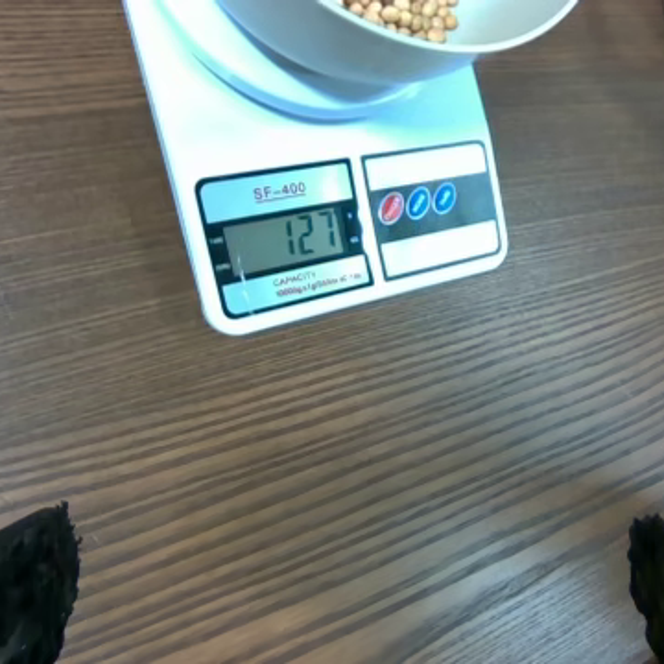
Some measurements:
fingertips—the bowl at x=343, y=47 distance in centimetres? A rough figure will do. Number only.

15

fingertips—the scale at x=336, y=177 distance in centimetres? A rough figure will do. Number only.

19

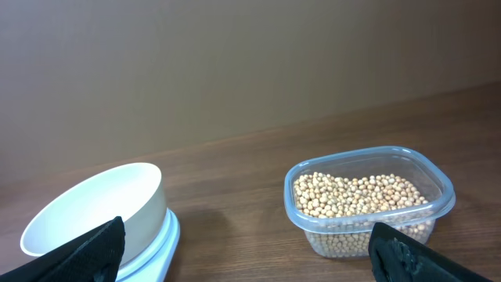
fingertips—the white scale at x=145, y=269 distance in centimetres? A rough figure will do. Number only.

27

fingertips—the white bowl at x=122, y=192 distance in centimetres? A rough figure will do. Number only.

36

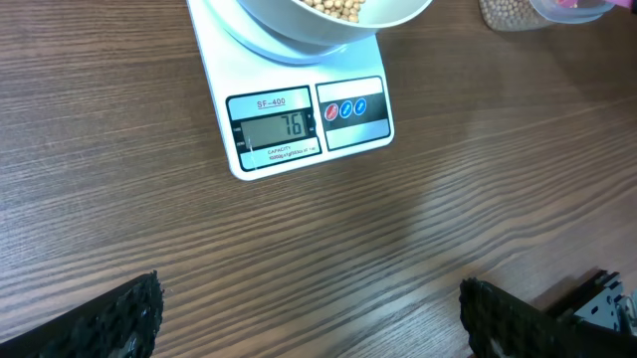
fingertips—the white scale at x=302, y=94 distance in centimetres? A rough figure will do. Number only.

19

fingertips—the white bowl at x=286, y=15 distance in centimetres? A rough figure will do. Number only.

16

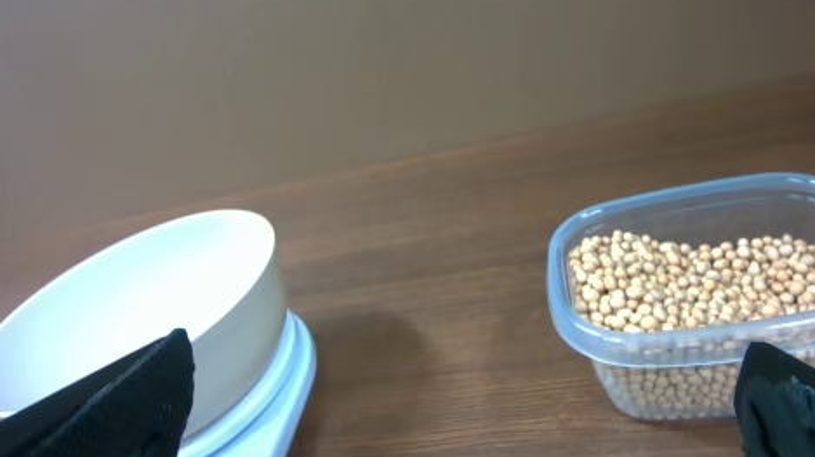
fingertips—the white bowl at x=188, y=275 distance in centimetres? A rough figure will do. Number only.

36

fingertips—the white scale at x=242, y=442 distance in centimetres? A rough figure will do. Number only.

27

